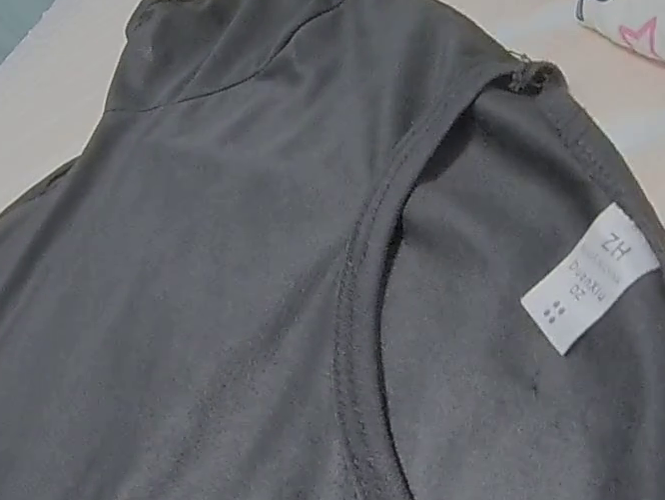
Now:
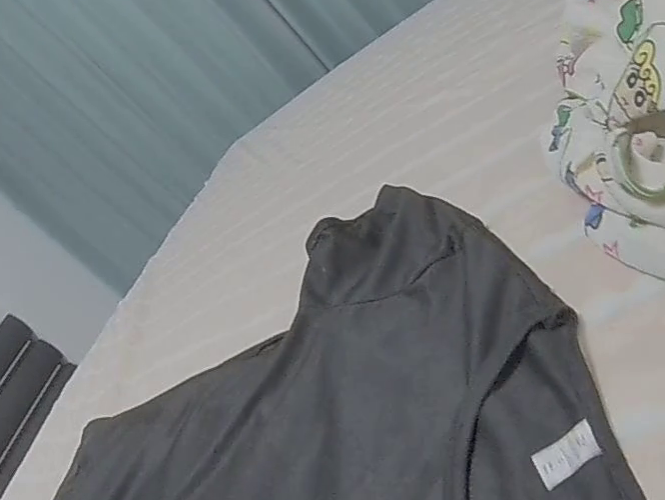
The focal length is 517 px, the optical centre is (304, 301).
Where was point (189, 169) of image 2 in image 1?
[36, 5]
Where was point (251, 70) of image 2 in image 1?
out of view
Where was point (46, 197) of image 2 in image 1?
out of view
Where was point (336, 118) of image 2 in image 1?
out of view
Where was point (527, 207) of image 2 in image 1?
out of view
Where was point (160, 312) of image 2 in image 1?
out of view
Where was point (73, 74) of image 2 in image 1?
out of view
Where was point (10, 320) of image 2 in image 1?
out of view
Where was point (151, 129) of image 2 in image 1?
out of view
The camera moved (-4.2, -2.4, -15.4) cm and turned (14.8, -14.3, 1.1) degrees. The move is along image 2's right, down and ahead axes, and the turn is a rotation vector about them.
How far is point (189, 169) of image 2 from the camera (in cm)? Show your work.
Same point in image 1: (36, 5)
Lens distortion: too large to triangulate
Depth by eye ≈ 212.6 cm
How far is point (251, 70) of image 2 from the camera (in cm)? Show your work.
Same point in image 1: out of view, so can't triangulate
Depth by eye ≈ 173.9 cm
